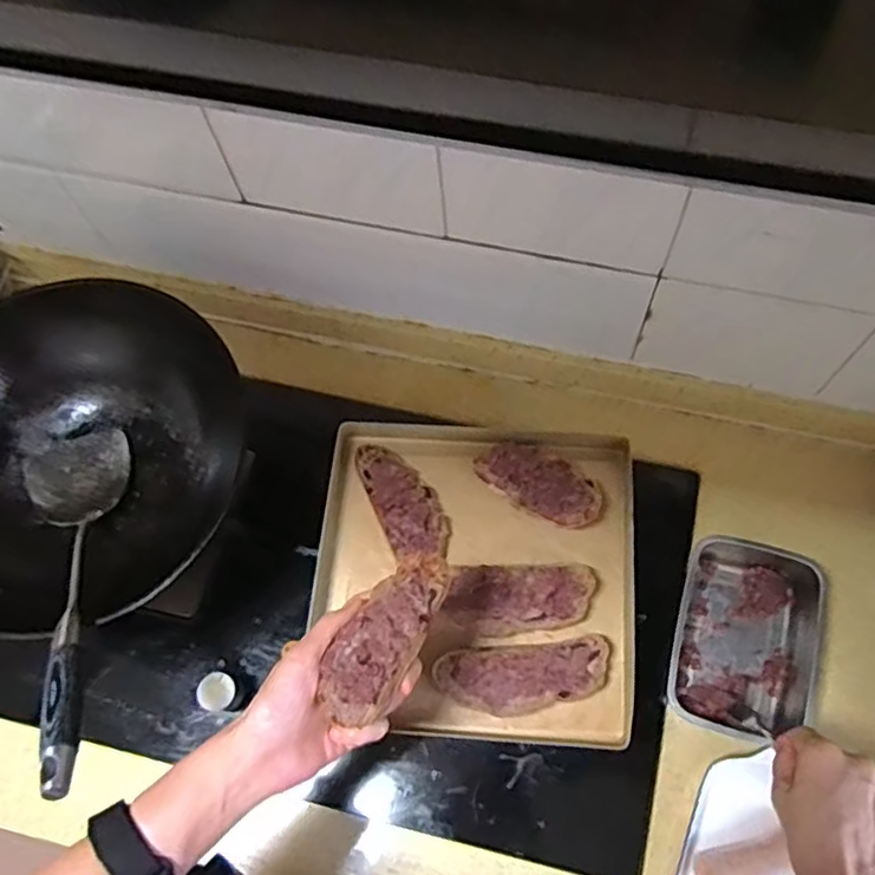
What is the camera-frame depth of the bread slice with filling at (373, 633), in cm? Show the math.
Edges: (418, 557), (338, 726)
True size across the line of sight ≈ 12.8 cm
Size in pixels = sqrt((418 - 338)^2 + (726 - 557)^2) = 187 px
Focal length ≈ 680 px
Depth = focal length * true size / size in pixels = 680 * 12.8 / 187 = 46.5 cm
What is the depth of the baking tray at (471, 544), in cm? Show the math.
Edges: (473, 427), (473, 739)
True size across the line of sight ≈ 28.5 cm
Size in pixels = 739 - 427 = 312 px
Depth = focal length * true size / size in pixels = 680 * 28.5 / 312 = 62.1 cm
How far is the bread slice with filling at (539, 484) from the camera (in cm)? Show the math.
Edges: (475, 457), (602, 517)
True size across the line of sight ≈ 13.0 cm
Size in pixels = sqrt((602 - 475)^2 + (517 - 457)^2) = 140 px
Depth = focal length * true size / size in pixels = 680 * 13.0 / 140 = 63.1 cm
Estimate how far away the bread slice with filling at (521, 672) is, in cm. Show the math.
Edges: (432, 684), (610, 665)
True size across the line of sight ≈ 15.2 cm
Size in pixels = sqrt((610 - 432)^2 + (684 - 665)^2) = 179 px
Depth = focal length * true size / size in pixels = 680 * 15.2 / 179 = 57.7 cm
